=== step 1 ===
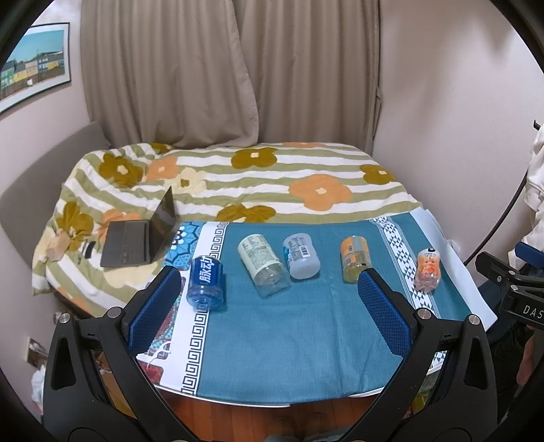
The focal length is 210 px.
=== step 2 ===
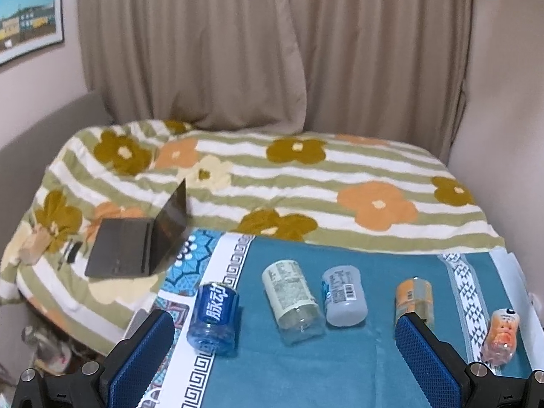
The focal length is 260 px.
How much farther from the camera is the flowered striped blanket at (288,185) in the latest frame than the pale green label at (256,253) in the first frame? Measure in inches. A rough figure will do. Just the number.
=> 23
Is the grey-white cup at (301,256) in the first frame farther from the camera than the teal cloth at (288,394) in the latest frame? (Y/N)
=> Y.
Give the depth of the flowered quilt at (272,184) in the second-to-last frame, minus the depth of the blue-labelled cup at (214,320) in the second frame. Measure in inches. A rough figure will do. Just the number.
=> 27
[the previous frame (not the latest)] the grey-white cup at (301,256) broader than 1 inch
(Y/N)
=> Y.
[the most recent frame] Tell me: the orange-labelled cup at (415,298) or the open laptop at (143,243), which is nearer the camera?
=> orange-labelled cup
